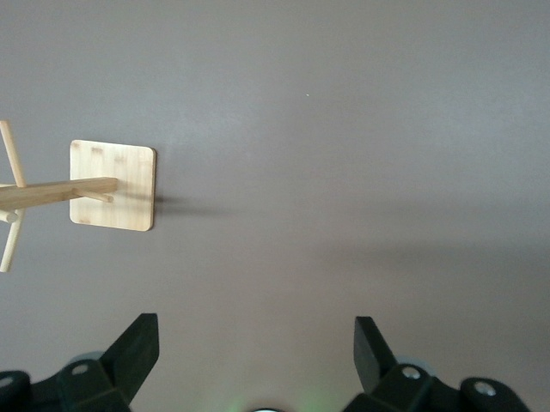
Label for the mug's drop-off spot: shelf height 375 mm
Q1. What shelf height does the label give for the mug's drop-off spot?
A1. The label gives a shelf height of 375 mm.

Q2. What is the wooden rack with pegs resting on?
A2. A plain grey surface

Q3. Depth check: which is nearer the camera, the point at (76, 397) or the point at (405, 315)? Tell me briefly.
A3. It's the point at (76, 397).

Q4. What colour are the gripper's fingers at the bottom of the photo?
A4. Black

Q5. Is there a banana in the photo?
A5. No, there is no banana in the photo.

